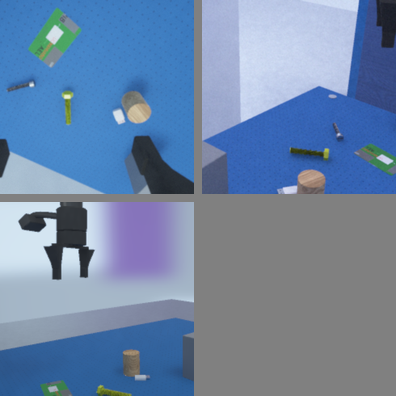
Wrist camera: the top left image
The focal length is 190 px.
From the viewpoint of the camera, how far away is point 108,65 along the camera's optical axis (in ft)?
1.20

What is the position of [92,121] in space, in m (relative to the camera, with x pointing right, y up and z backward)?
(-0.012, -0.052, -0.414)

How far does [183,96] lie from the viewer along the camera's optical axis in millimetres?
409

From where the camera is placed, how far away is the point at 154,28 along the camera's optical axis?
348 millimetres

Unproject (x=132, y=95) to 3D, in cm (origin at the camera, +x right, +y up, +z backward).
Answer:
(6.4, 0.2, -37.7)

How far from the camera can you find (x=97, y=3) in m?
0.32

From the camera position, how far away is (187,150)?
0.47 m

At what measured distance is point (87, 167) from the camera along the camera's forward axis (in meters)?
0.47

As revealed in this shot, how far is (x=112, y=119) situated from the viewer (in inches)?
16.41

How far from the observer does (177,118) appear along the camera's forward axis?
0.43 m

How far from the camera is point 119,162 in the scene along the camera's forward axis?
47.2 cm

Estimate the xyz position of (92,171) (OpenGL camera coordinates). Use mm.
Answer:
(-13, -190, -479)
